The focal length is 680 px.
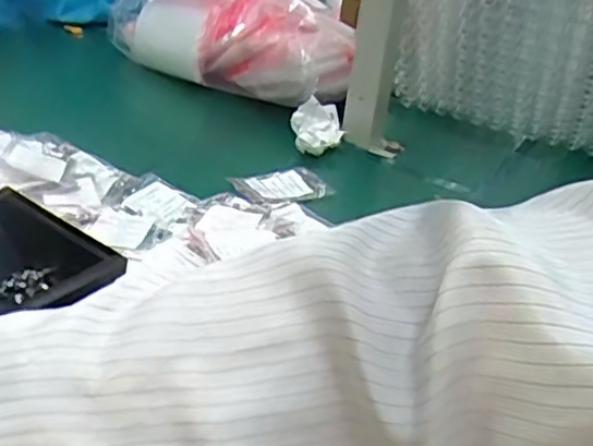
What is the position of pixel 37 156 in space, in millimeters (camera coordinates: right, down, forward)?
(-258, -66, 679)

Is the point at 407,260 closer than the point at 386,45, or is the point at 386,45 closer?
the point at 407,260

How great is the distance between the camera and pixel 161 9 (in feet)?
3.077

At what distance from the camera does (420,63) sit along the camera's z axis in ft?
2.789

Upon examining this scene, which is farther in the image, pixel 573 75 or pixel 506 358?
pixel 573 75

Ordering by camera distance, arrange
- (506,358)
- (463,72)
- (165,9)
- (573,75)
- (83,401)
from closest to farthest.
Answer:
(506,358) < (83,401) < (573,75) < (463,72) < (165,9)

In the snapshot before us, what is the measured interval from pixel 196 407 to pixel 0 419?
0.065 metres

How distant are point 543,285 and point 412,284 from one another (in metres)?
0.047

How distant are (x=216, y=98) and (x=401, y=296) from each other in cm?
72.6

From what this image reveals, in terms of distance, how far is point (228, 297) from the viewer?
0.240 meters

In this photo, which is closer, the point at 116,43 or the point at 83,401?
the point at 83,401

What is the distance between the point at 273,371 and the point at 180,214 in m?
0.448

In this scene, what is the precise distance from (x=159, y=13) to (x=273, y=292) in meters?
0.790

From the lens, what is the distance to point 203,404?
0.223 m

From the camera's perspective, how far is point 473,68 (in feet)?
2.645

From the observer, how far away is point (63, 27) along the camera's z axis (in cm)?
108.7

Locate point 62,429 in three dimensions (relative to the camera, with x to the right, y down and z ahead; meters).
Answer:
(-0.076, 0.067, 0.222)

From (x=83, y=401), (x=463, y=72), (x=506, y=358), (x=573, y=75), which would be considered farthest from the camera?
(x=463, y=72)

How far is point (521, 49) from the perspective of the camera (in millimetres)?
742

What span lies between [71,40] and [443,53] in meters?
0.602

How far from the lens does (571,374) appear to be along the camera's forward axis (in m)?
0.179

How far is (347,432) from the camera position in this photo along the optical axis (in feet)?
0.738

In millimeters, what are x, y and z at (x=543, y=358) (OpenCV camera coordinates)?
(68, 37, 187)
